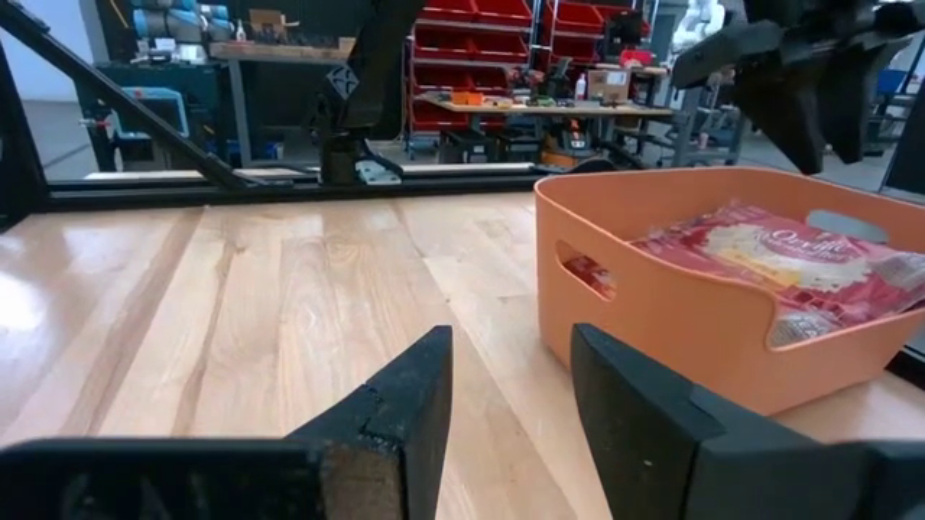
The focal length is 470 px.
Along the line the hand is pointing, how far ahead of the fingertips does the basket located at (x=694, y=332) lie?
Options: 9.5 centimetres | 18.0 centimetres
Answer: 9.5 centimetres
Give me the side offset to the basket located at (x=694, y=332), measured from the fingertips.
Options: left 9.6 centimetres | right 9.6 centimetres
Answer: right 9.6 centimetres
